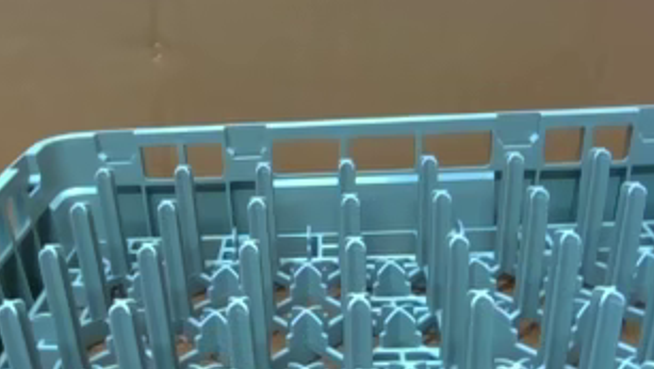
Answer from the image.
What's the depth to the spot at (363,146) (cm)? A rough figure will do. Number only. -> 55
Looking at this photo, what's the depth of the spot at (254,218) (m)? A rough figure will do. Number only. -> 0.47
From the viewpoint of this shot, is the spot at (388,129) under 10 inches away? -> no
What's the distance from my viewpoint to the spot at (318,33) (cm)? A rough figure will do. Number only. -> 58
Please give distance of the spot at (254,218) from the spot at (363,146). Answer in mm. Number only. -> 126
